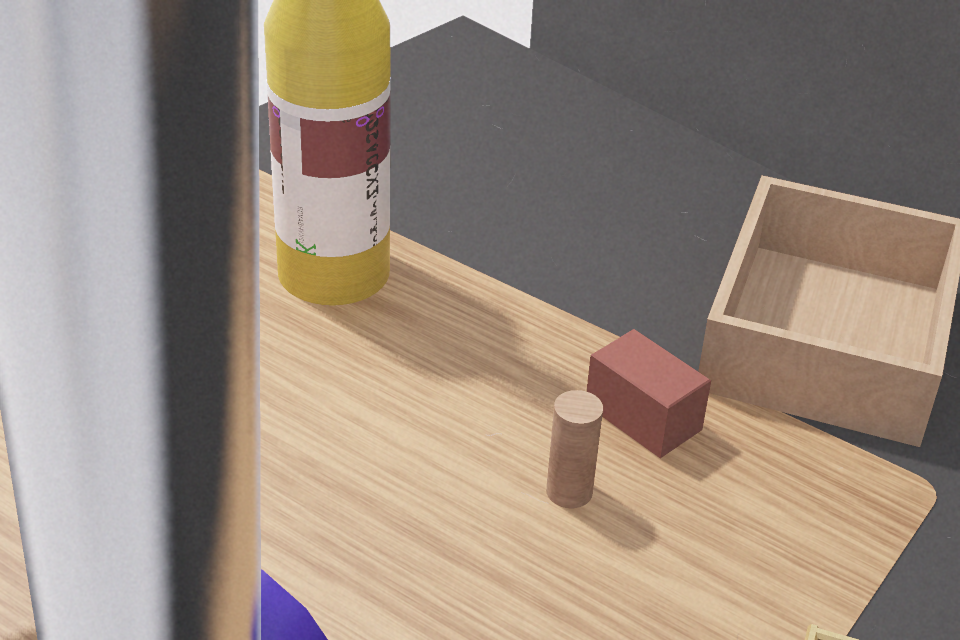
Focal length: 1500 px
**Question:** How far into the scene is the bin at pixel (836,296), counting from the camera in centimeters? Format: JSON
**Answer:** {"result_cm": 101.7}

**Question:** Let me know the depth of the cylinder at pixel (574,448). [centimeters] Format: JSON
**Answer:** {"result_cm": 82.9}

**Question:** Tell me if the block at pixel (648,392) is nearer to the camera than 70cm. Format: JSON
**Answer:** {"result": false}

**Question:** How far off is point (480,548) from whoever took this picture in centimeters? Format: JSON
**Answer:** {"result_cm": 83.2}

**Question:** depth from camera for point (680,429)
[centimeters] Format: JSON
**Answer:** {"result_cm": 89.1}

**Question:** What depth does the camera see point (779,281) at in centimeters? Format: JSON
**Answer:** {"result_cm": 102.8}

